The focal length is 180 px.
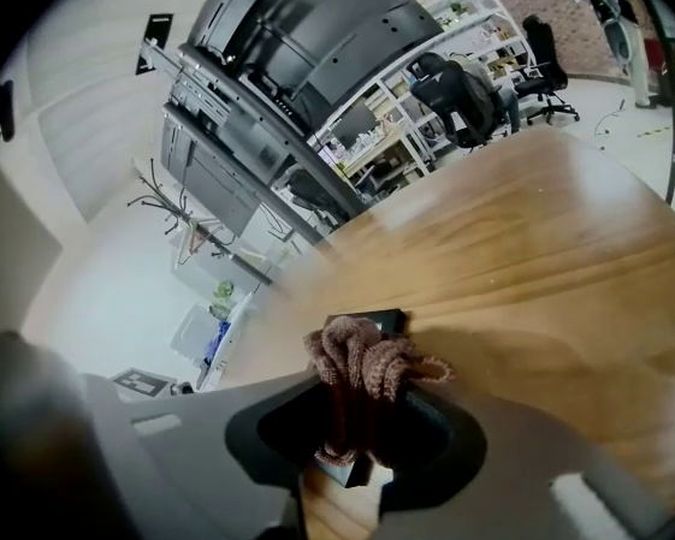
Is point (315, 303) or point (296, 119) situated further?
point (296, 119)

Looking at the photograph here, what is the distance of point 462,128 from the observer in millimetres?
1085

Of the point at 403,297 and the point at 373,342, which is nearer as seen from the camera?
the point at 373,342

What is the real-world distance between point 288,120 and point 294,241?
1.700 metres

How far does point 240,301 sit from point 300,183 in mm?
991

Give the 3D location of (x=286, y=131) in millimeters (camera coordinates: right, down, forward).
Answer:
(-130, -340, 391)

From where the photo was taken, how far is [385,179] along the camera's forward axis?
2780 millimetres

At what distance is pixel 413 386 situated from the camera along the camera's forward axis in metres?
0.072

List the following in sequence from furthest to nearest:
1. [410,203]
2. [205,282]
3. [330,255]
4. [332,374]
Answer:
[205,282] → [330,255] → [410,203] → [332,374]

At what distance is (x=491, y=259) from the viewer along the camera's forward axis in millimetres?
126

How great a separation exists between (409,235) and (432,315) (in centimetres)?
14.0

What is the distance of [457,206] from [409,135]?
288.0cm

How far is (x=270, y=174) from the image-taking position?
1.956 feet

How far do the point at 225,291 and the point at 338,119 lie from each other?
105.86 inches

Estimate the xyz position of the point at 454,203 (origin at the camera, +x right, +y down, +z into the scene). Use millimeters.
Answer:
(156, -93, 212)

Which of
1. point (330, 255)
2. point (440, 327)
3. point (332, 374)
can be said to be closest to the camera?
point (332, 374)

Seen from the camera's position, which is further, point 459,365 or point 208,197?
point 208,197

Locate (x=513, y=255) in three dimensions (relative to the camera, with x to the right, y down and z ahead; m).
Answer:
(0.144, -0.015, 0.111)

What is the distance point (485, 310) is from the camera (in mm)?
107

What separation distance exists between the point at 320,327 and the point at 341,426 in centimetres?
19.8

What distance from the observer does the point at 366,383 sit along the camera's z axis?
0.083m

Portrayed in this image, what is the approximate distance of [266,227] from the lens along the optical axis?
7.076 ft

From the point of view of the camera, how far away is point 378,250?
0.284 meters
